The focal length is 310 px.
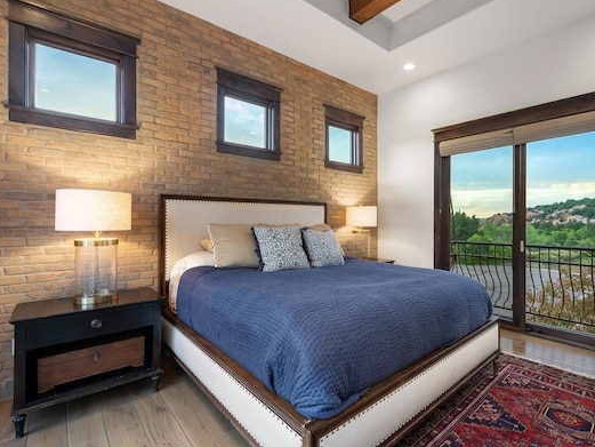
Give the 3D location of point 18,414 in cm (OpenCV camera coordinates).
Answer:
(-154, 106, 189)

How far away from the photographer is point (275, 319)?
149 cm

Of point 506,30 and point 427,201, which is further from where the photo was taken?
point 427,201

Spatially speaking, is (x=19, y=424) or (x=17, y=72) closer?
(x=19, y=424)

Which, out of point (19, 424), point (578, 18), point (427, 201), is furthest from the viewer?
point (427, 201)

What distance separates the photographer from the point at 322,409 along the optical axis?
47.9 inches

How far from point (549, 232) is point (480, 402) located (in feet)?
7.22

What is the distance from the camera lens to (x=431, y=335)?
5.76 feet

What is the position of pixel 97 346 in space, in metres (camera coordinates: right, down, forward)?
(-1.29, 0.80, 2.15)

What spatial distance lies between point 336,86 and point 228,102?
1.66 metres

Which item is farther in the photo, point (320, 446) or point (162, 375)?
point (162, 375)

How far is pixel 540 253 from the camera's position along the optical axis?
3.26m

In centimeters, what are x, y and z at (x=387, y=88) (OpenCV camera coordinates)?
(137, -202, 452)

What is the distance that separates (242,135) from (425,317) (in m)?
2.66

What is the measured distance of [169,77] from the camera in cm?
294

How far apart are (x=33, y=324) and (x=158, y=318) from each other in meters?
0.67

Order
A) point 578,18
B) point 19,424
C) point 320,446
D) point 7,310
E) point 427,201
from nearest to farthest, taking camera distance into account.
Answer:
point 320,446
point 19,424
point 7,310
point 578,18
point 427,201

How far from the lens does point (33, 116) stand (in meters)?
2.37

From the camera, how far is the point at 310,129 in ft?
13.1

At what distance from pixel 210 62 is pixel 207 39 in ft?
0.72

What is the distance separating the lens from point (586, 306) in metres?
3.02

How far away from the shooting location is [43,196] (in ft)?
7.89

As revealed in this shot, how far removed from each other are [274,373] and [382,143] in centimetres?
410
